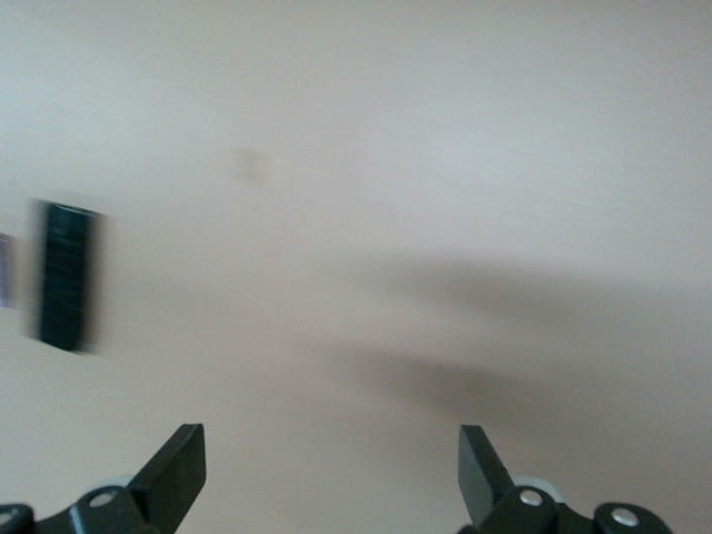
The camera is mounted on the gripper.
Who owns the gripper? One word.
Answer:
Unknown
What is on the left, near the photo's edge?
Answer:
A blurry dark rectangular object
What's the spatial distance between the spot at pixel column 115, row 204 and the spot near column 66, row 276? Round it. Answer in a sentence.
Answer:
The spot near column 66, row 276 lies at a distance from the spot at pixel column 115, row 204 of about 0.11 metres.
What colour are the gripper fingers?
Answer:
The gripper fingers are black.
